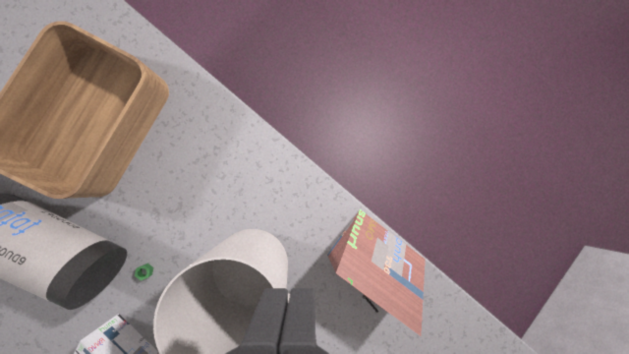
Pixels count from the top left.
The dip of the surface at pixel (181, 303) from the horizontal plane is 90°.
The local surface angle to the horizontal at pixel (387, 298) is 42°.
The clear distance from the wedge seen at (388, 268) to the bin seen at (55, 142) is 0.22 metres.
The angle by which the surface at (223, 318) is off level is 90°.
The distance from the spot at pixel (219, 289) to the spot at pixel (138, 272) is 0.08 metres.
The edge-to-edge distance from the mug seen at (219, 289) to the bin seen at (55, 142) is 0.12 metres.
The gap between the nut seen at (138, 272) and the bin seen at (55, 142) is 0.08 metres.
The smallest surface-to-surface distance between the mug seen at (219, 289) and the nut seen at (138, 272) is 0.06 metres.
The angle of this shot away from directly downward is 6°.
